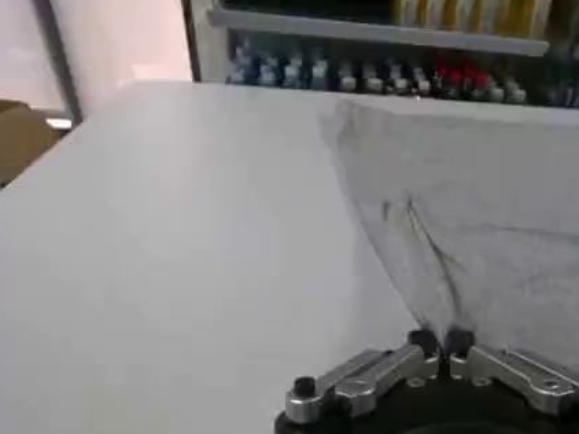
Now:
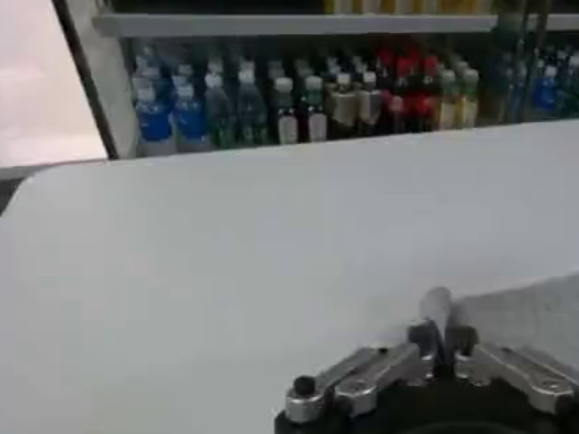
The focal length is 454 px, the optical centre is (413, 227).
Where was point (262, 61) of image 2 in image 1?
[335, 61]
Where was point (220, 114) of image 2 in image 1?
hidden
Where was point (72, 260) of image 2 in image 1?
[138, 114]
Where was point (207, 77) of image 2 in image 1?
[287, 68]
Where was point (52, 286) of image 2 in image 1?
[124, 123]
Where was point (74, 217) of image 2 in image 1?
[147, 97]
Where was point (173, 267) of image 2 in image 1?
[194, 126]
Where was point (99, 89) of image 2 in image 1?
[202, 67]
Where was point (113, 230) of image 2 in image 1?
[167, 105]
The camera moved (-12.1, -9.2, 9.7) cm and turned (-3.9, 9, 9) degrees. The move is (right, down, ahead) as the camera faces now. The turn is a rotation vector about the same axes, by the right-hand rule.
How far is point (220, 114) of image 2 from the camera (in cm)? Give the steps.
Same point in image 1: hidden, so can't triangulate
Depth ≈ 101.2 cm
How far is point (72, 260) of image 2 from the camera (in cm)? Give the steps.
Same point in image 1: (138, 114)
Lens distortion: small
Without the rotation = (138, 114) rotated by (3.9, -9, -9) degrees = (3, 122)
Parallax in y = 122 - 260 = -138 px
Pixels from centre = 122 - 227 = -105 px
Depth = (focal length · move down - pixels from centre · move ahead) / parallax = (454 · (-9.2) - (-105) · 9.7) / (-138) = (-4176.8 - (-1018.5)) / (-138) = -3158.3 / (-138) = 22.9 cm
